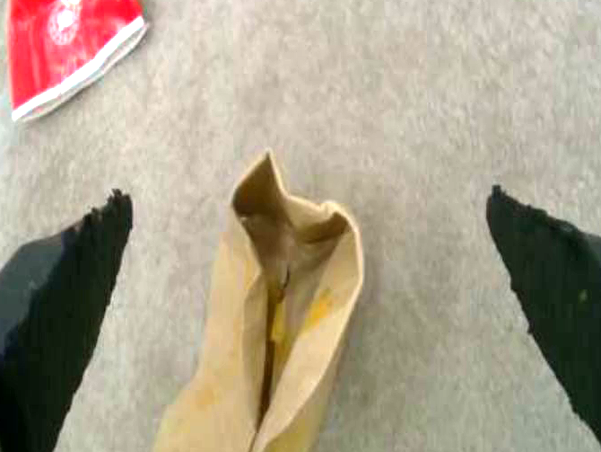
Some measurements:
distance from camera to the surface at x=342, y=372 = 0.250 metres
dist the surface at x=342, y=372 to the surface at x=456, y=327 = 0.064 metres
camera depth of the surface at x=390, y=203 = 0.261 metres
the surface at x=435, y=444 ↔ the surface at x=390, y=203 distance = 0.100 metres
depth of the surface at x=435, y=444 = 0.223 metres
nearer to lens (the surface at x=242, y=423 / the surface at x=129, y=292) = the surface at x=242, y=423
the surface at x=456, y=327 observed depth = 0.231 metres
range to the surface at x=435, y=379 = 0.229 metres
